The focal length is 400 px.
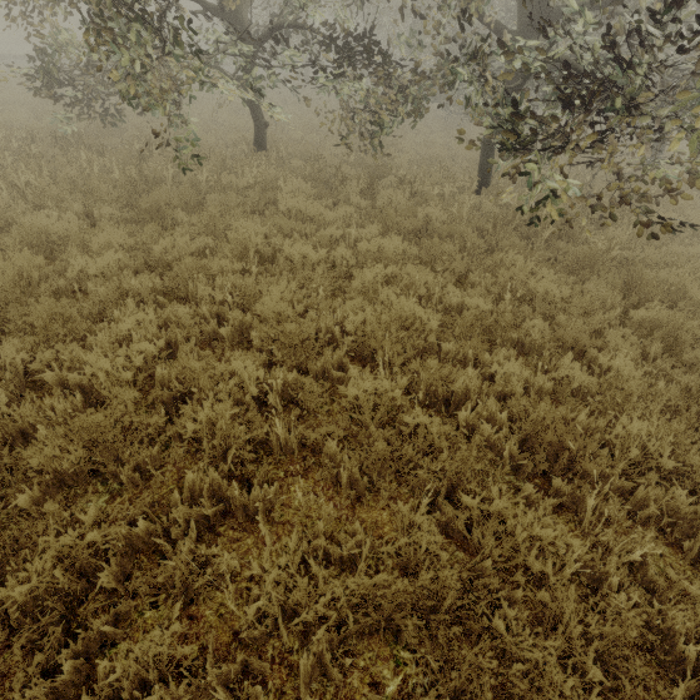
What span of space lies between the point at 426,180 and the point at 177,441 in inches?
340

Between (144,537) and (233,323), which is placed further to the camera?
(233,323)

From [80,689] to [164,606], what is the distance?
519 mm

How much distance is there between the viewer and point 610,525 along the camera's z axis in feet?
10.7

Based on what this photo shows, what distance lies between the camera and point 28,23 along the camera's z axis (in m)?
7.64

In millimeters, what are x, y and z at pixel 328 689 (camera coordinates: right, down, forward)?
(-119, 1965, 2386)

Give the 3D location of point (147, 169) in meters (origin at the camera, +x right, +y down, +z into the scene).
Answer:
(-4.33, -3.88, 8.59)

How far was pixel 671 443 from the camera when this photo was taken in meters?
3.47

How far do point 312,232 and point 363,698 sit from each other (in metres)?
6.51

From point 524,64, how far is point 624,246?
4180 millimetres

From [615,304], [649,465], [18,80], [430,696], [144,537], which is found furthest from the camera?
[18,80]

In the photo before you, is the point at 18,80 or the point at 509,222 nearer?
the point at 509,222

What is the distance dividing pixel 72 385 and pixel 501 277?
540 cm

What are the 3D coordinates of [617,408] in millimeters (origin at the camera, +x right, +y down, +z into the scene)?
(2681, 581, 3952)

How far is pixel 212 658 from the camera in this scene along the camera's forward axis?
2.31 m

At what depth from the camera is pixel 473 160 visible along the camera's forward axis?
43.0ft

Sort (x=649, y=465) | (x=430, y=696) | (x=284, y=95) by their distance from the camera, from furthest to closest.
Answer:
(x=284, y=95)
(x=649, y=465)
(x=430, y=696)

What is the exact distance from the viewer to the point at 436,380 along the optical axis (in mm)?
4266

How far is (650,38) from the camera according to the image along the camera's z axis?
612cm

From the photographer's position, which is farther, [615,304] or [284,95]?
[284,95]

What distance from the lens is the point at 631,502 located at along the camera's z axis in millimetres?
3407

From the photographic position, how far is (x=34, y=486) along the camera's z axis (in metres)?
3.05

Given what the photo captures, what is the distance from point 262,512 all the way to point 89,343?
2.91 meters
